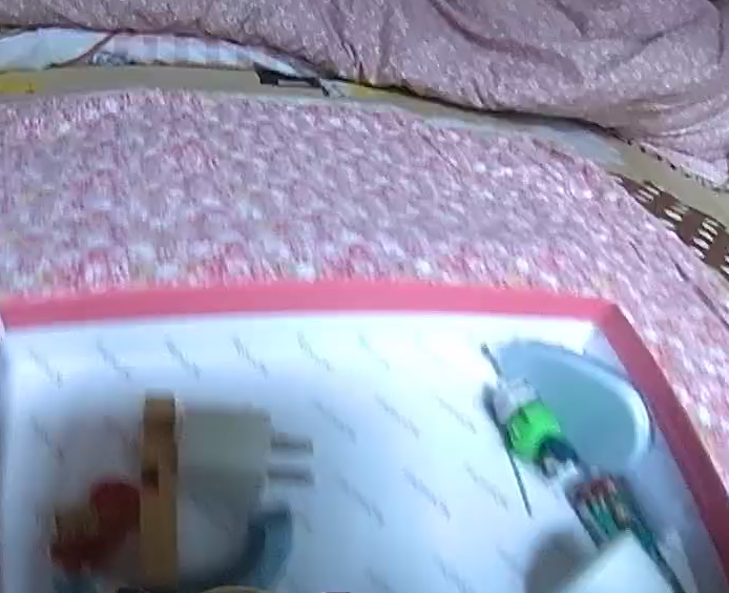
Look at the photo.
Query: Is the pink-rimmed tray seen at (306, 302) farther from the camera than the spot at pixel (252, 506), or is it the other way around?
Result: the pink-rimmed tray seen at (306, 302)
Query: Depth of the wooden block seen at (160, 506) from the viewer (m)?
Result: 0.18 metres
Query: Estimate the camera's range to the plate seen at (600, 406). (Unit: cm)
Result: 24 centimetres
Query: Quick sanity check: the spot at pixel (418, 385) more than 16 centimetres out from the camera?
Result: yes
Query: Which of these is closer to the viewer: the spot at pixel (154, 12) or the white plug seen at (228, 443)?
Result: the white plug seen at (228, 443)
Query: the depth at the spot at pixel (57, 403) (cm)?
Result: 22 centimetres
